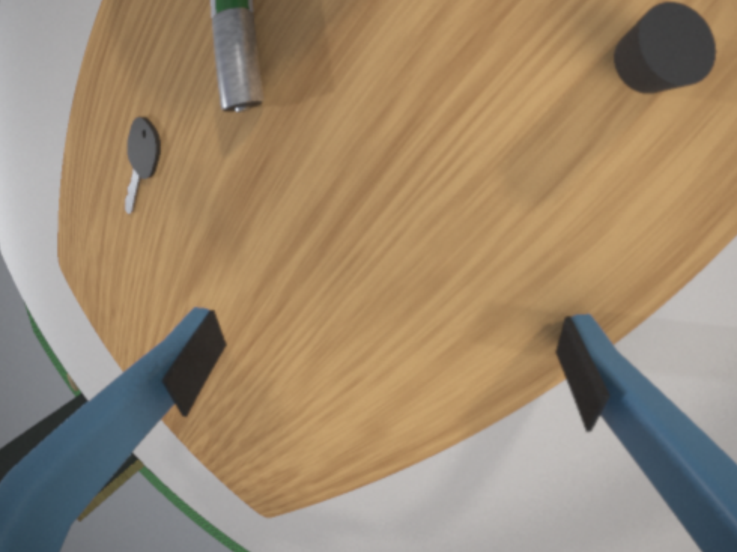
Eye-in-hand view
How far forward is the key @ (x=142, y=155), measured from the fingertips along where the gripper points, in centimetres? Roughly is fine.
Roughly 6 cm ahead of the tips.
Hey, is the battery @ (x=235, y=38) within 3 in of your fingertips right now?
no
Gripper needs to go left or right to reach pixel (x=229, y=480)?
Should be left.
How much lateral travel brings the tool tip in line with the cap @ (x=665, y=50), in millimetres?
55 mm right to line up with the cap @ (x=665, y=50).
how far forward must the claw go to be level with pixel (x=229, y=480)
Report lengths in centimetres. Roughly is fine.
4 cm forward.
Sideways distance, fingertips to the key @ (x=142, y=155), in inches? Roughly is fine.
Best guess: 5 in left.
